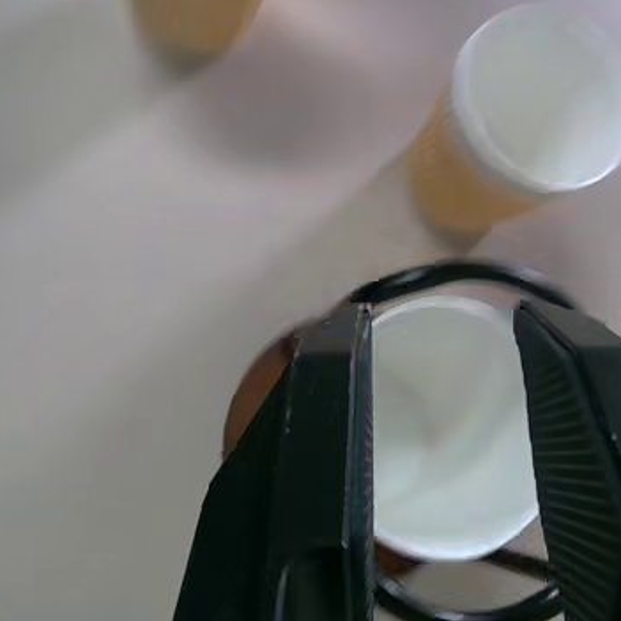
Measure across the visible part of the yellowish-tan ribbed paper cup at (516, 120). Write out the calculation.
Actual span ≈ 6.8 cm
Edge pixels: (478, 30), (549, 198)
Span in the image = √((549 - 478)² + (198 - 30)²) = 182 px
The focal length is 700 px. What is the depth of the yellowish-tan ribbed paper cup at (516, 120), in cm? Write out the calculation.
Distance from the camera = focal length · actual span / span in the image = 700 · 6.8 / 182 = 26.2 cm
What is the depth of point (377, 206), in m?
0.32
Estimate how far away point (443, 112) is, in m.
0.28
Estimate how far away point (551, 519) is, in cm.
8.2
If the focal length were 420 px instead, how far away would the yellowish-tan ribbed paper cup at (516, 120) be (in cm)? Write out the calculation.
Distance from the camera = focal length · actual span / span in the image = 420 · 6.8 / 182 = 15.7 cm
